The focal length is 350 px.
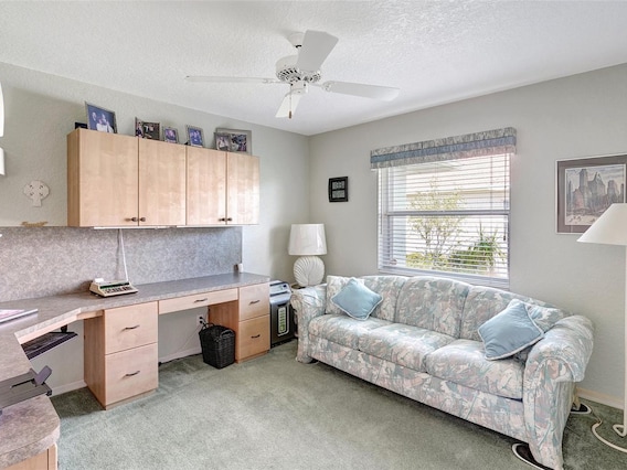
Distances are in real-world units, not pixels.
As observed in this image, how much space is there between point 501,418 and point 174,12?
302 centimetres

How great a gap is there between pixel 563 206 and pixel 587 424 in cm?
156

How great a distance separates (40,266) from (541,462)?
3658mm

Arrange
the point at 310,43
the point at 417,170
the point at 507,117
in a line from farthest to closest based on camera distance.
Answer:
1. the point at 417,170
2. the point at 507,117
3. the point at 310,43

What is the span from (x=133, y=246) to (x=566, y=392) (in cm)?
355

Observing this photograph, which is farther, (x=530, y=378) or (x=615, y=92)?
(x=615, y=92)

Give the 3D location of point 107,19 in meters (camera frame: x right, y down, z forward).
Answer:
(-1.16, -1.22, 2.03)

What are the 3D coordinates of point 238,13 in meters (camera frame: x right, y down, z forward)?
(-0.41, -1.21, 1.93)

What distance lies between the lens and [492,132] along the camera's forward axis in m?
3.01

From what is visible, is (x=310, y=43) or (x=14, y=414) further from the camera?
(x=310, y=43)

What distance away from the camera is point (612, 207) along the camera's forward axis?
2.20m

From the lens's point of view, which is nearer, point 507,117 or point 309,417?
point 309,417

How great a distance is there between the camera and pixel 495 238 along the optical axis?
10.2ft

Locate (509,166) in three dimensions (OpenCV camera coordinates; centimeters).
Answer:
(172, -60, 300)

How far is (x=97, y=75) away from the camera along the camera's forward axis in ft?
9.20

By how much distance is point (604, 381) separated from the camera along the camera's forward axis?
2.54 meters

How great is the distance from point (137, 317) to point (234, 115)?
89.7 inches

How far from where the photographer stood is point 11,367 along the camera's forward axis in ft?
4.62

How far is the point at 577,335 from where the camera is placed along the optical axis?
210 centimetres

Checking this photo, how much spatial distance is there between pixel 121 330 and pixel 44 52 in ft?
6.57

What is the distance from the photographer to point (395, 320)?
326 centimetres

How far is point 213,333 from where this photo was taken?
3.38 metres

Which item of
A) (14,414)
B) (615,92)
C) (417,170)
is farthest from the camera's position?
(417,170)
